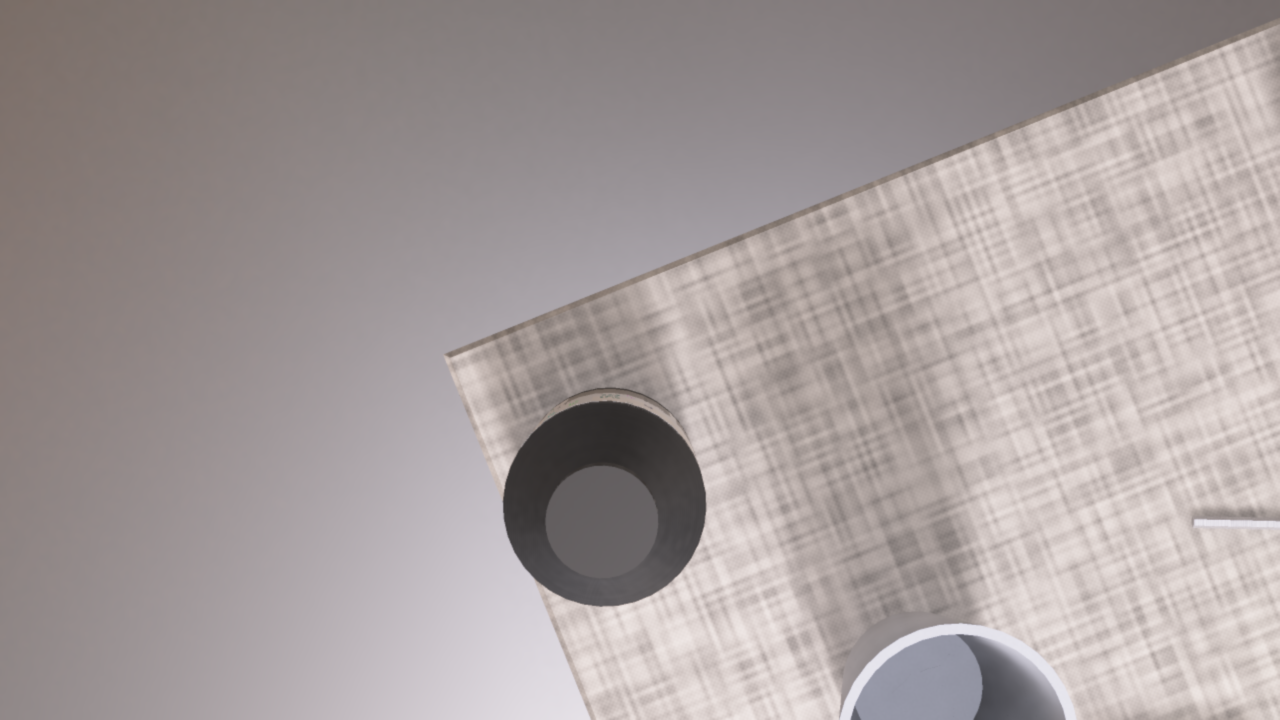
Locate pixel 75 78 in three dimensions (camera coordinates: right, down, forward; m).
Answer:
(-0.346, -0.173, 1.538)

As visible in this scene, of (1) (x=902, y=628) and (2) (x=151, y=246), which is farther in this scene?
(2) (x=151, y=246)

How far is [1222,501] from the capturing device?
0.839 m

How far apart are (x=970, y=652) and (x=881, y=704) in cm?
3.4

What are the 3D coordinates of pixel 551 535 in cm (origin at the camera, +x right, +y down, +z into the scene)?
(-2.4, 4.7, 66.6)

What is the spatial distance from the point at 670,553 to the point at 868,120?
86.9cm

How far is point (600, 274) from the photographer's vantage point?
1.542 metres

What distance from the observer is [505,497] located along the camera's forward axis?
717 mm

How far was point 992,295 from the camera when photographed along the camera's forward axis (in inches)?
32.95

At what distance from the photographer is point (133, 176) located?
1.540 meters

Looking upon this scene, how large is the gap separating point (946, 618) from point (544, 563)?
0.469 ft

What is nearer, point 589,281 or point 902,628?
point 902,628

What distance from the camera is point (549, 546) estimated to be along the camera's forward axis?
69.4cm

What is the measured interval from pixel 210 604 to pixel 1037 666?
90.5 centimetres

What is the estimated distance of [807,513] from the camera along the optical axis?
0.839m

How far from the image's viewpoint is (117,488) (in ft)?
5.070

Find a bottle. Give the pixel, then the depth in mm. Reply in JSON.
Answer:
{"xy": [605, 498], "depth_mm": 666}

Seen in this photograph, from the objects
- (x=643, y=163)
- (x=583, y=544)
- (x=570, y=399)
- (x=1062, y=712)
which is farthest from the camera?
(x=643, y=163)
